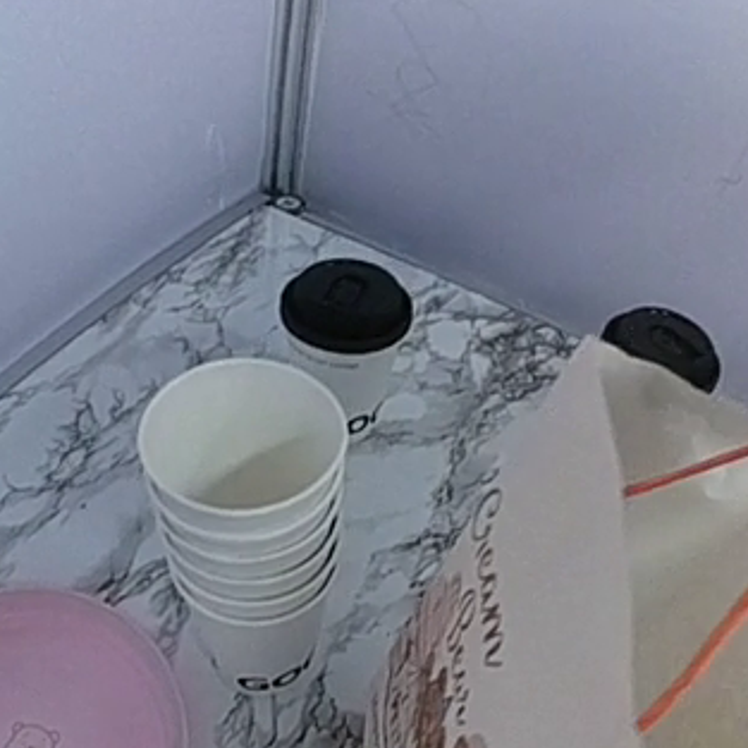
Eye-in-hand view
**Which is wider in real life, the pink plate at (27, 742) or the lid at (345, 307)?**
the pink plate

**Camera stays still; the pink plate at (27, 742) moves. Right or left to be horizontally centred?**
right

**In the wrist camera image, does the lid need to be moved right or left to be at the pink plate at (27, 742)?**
left

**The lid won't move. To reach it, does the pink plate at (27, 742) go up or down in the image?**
up

